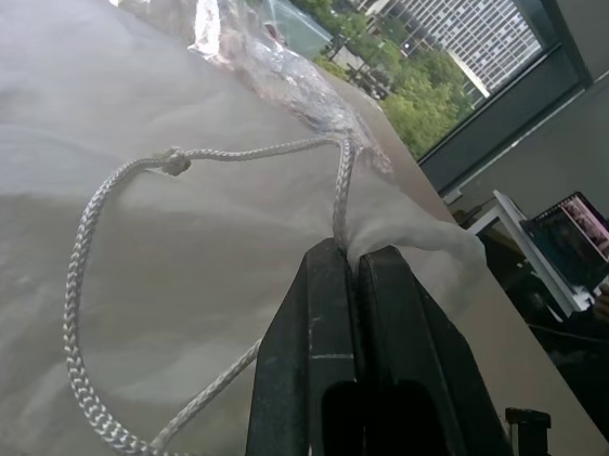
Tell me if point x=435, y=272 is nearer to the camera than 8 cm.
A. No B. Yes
A
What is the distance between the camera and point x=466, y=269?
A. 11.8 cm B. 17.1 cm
A
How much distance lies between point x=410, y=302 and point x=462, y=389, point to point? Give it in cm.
1.6 cm
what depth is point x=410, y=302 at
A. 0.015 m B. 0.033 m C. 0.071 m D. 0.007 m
C
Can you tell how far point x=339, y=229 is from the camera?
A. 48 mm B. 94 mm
B
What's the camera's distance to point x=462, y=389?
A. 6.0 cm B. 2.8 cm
A
